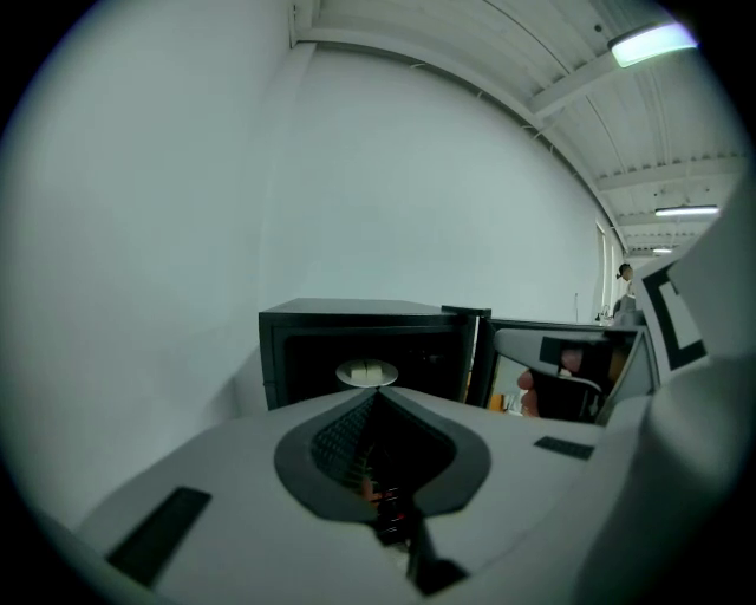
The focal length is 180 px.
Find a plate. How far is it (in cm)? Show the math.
Location: (344, 373)
Edges: (336, 373), (397, 373)
Size in the image = 397 − 336 = 61 px
Real size ≈ 14.2 cm
Depth = focal length × real size / size in the image = 180 × 14.2 / 61 = 41.9 cm
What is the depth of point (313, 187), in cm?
66.0
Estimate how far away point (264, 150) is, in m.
0.561
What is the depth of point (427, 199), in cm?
79.8
